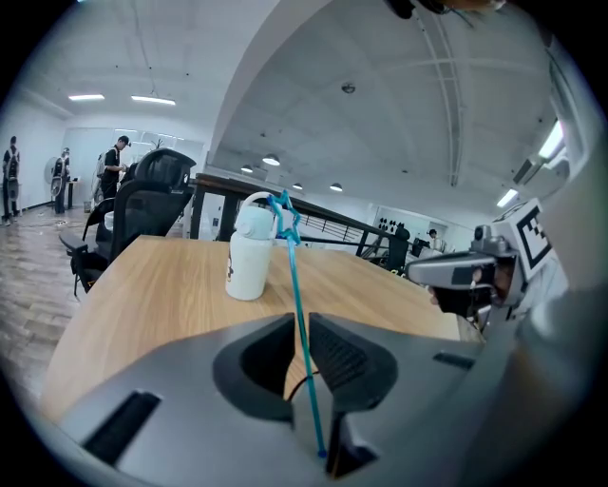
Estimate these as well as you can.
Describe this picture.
A fisheye view from a gripper shows a blue star-topped stick between its jaws, with a white bottle on a wooden table and people in a bright white room behind.
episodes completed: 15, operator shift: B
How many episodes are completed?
15 episodes
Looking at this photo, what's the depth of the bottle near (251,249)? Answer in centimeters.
25.2 centimeters.
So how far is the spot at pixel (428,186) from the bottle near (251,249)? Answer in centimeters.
602.7 centimeters.
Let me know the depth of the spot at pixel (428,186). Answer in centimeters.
378.9 centimeters.
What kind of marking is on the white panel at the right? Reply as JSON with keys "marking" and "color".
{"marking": "blocky square tag pattern", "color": "black and white"}
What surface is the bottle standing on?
It is standing on a light wooden tabletop.
